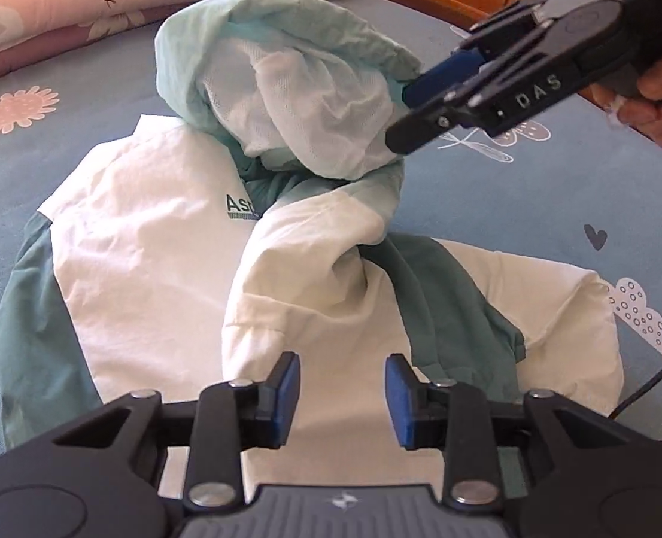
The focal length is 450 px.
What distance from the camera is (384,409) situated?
21.6cm

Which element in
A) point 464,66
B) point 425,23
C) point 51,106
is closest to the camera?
point 464,66

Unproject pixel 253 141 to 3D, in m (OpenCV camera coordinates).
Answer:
(-0.044, -0.072, 0.245)

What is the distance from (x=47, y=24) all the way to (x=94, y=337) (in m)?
0.680

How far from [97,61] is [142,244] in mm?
591

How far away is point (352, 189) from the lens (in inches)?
9.77

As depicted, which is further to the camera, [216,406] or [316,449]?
[316,449]

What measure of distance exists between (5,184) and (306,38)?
39.4cm

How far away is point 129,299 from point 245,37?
150 millimetres

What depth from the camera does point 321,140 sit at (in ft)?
0.779

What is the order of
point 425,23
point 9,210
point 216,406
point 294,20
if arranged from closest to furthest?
point 216,406, point 294,20, point 9,210, point 425,23

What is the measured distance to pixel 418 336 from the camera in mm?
266

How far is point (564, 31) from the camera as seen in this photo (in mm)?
158

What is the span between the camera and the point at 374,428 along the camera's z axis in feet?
0.693

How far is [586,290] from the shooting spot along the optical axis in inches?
12.36

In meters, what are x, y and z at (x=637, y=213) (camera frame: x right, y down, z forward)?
(0.419, -0.073, 0.505)

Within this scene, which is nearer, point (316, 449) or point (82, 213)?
point (316, 449)

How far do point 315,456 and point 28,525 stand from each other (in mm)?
159

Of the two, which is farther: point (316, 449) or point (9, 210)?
point (9, 210)

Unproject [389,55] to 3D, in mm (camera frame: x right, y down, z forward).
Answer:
(34, -125, 240)

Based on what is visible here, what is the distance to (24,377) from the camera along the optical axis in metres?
0.168

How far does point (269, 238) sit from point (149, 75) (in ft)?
1.737

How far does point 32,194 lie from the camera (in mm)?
393
